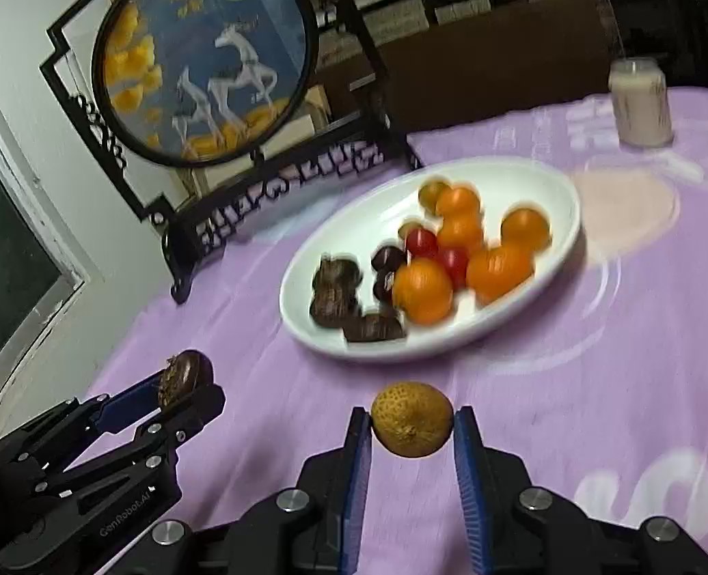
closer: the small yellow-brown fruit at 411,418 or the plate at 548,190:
The small yellow-brown fruit.
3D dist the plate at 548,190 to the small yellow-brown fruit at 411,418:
27.6 cm.
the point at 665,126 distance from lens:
32.3 cm.
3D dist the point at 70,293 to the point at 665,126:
162.0 cm.
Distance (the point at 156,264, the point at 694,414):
159.2 cm.
